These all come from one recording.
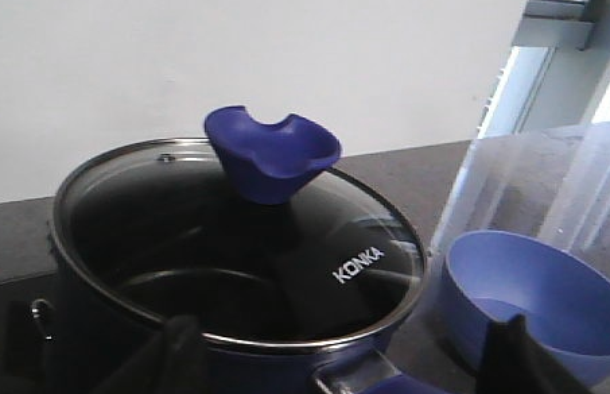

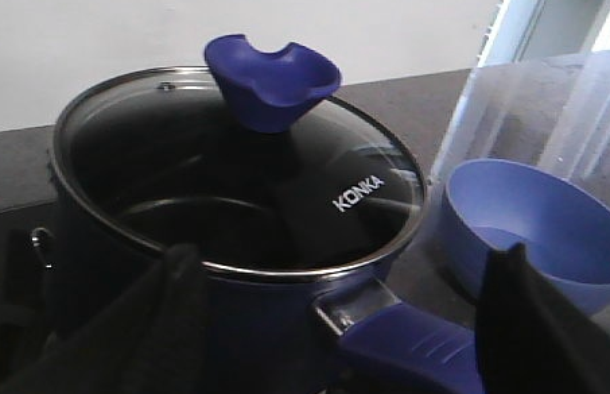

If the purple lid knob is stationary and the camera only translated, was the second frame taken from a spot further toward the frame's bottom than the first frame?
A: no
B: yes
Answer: B
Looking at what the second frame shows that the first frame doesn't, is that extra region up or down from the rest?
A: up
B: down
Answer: B
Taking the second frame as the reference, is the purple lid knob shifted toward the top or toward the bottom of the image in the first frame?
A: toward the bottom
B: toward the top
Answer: A
